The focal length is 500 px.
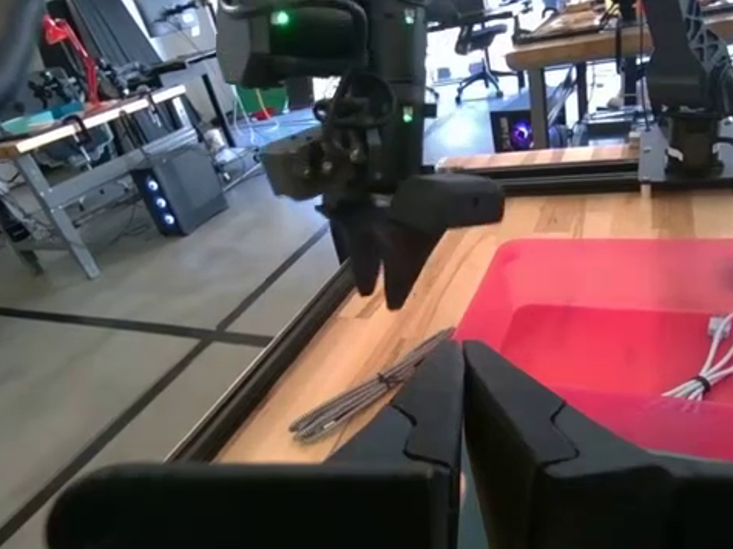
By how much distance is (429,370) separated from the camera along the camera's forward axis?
0.087 meters

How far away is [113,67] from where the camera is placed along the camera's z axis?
372.7cm

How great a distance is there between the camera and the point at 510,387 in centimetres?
7.8

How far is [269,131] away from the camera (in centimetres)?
545.7

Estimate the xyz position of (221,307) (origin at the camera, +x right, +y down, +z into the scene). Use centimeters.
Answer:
(-75.5, 17.6, 271.9)

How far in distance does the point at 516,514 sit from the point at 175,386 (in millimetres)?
2332

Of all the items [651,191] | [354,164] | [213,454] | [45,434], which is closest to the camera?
[354,164]

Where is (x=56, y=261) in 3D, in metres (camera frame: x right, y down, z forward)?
(-2.375, -0.099, 4.082)

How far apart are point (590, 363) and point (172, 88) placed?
421.6 cm

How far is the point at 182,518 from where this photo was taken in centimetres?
3.7

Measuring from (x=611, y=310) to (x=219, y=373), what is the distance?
198.3cm

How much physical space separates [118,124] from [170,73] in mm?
616

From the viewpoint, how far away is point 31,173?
10.928 ft

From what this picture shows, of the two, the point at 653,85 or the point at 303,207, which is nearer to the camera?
the point at 653,85

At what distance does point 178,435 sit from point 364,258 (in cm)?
181.6

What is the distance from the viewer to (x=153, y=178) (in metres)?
3.679

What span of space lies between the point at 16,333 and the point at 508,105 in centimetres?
310.9

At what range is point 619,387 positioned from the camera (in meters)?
0.362

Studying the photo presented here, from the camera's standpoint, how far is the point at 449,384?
0.265ft

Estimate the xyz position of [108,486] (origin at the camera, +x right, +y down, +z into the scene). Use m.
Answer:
(-0.018, 0.015, 0.037)

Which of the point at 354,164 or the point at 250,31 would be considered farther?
the point at 354,164

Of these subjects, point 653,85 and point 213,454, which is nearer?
point 213,454

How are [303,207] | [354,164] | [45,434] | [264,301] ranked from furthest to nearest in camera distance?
[303,207]
[264,301]
[45,434]
[354,164]
